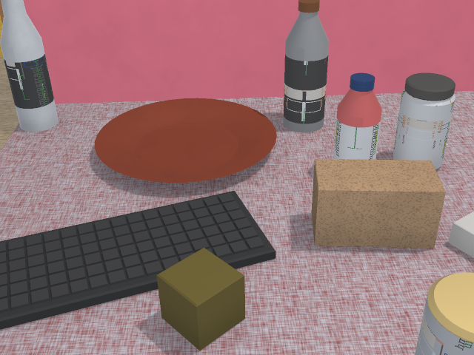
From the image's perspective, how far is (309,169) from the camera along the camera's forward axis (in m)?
0.791

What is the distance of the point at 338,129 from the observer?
73.8cm

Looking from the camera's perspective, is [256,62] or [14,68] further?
[256,62]

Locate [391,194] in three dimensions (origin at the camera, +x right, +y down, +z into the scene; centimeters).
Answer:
(16.3, 1.8, 60.5)

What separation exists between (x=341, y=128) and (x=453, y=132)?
0.245 m

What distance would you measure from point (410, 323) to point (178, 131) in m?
0.479

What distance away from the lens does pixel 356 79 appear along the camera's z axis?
0.706 metres

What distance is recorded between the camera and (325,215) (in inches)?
24.59

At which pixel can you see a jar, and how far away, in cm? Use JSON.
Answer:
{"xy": [424, 117], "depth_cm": 73.1}

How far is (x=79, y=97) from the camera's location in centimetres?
108.1

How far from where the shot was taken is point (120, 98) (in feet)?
3.559

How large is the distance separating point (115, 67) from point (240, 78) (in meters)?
0.230

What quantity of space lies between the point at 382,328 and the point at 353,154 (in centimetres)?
26.2

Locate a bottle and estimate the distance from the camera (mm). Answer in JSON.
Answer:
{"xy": [306, 71], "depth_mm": 834}

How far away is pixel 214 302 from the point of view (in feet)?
1.664

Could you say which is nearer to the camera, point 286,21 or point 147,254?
point 147,254

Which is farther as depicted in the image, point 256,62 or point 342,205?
point 256,62

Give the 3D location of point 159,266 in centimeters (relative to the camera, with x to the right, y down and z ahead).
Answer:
(-8.1, 9.3, 59.7)

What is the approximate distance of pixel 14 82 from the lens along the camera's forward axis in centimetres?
86.6
